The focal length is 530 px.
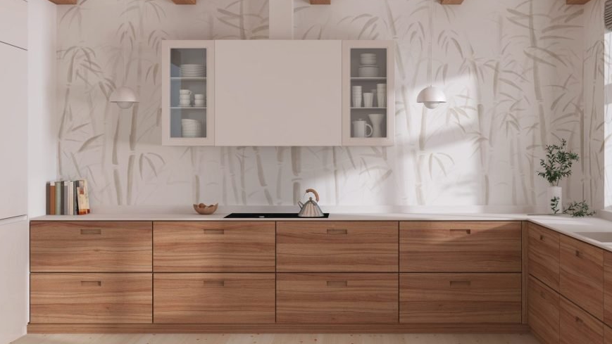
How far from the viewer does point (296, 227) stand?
12.5 ft

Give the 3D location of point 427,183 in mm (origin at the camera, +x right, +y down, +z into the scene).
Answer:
(985, 91, 4234)

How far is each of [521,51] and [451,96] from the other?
2.19ft

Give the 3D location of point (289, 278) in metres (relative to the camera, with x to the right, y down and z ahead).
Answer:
(-0.11, 0.75, 3.80)

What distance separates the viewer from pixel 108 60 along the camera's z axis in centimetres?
439

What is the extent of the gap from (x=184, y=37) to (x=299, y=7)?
96 cm

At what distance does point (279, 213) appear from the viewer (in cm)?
422

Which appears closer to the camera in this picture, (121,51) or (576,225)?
(576,225)

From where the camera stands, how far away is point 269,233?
3807 mm

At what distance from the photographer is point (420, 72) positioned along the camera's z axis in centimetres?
420

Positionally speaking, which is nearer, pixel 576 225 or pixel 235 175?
pixel 576 225

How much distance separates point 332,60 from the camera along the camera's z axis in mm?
3912

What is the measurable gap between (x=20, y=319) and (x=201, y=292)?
4.12 feet

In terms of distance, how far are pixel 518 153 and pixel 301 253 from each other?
192 centimetres

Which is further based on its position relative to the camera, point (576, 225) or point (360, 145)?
point (360, 145)

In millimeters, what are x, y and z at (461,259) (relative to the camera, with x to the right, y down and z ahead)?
(1100, 621, 3702)

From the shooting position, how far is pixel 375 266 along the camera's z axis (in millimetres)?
3758

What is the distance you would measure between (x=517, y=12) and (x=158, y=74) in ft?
9.64

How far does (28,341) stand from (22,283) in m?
0.40

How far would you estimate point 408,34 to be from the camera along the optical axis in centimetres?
420

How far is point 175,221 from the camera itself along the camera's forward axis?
3.87 m
